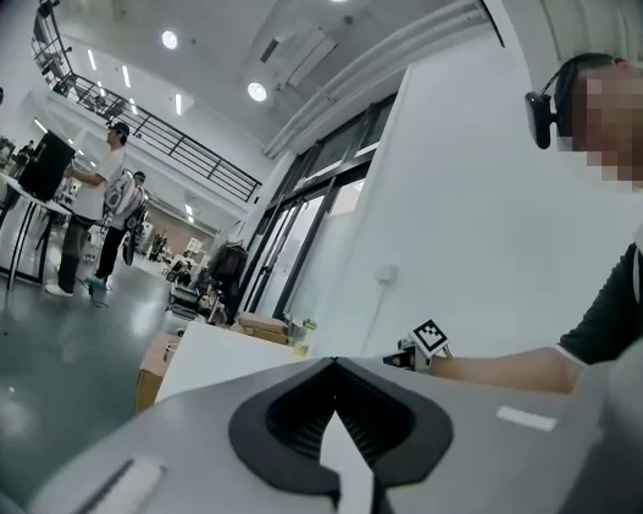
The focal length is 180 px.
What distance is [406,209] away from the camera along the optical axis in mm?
908

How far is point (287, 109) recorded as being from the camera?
439.6 cm

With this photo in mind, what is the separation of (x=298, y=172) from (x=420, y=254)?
4078 mm

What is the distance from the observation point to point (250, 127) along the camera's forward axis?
200.72 inches

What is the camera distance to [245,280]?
3.339 m

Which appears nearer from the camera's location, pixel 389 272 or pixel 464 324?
pixel 464 324

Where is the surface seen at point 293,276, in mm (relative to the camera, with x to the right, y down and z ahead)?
(-309, 212, 1999)

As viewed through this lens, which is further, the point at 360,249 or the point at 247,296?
the point at 247,296

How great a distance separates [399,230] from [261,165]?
5910 mm

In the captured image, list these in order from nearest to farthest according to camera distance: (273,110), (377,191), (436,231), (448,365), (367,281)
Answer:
(448,365), (436,231), (367,281), (377,191), (273,110)

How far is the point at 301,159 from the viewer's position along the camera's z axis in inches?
179.84

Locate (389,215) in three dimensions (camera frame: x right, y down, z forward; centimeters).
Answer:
(38.1, -23.8, 98.4)

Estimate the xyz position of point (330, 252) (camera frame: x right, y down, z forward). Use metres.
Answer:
(0.084, -0.050, 1.842)

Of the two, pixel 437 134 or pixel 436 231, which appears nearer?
pixel 436 231

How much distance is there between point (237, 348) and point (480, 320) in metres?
0.850

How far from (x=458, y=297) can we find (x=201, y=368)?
2.692 ft

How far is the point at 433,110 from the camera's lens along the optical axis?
107.6 cm

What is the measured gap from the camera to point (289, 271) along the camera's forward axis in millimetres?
2280

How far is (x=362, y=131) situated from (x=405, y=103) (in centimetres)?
130.6

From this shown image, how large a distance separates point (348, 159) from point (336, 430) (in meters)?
2.826

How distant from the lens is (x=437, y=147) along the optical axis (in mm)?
913

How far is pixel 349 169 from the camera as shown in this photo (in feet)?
6.897

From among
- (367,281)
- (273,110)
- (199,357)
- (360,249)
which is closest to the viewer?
(199,357)
